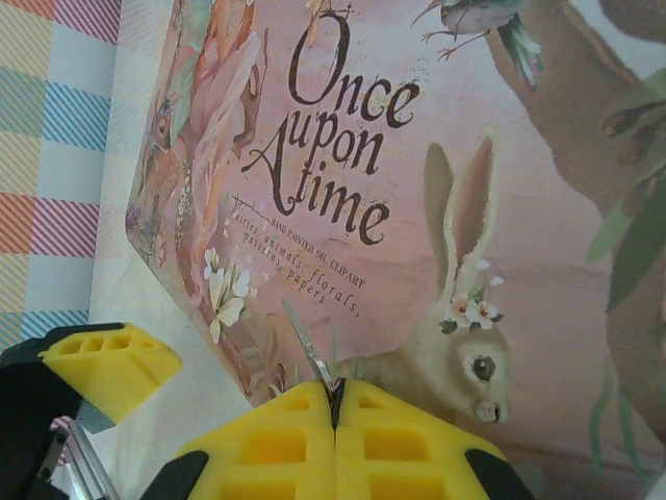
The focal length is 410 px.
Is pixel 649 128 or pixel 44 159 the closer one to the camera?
pixel 649 128

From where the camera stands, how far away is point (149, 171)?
0.712 feet

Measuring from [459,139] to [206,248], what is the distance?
0.112 m

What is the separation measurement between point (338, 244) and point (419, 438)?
2.09 inches

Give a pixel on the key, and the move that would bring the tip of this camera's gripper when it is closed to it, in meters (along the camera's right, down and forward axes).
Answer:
[309, 346], offset (-0.007, -0.009, 0.018)

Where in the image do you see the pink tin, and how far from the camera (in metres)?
(437, 156), 0.087 metres

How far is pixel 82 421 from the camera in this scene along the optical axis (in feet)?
0.734

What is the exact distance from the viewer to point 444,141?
3.39 inches

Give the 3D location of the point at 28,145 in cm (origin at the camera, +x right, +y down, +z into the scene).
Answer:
(-44.3, -15.7, 59.9)

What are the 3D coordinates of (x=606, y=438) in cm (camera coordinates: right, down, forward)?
(4.3, 2.9, 6.3)

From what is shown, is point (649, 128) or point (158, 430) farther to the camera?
point (158, 430)

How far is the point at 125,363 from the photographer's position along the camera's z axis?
20.7 centimetres

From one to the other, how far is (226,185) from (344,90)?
0.214 feet

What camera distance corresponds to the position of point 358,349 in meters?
0.100

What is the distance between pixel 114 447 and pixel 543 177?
57.0cm

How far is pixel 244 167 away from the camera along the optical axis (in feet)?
0.482

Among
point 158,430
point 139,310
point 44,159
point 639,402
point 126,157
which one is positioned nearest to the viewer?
point 639,402

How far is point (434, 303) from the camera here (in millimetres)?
85

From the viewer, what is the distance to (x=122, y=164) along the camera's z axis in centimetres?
54.6
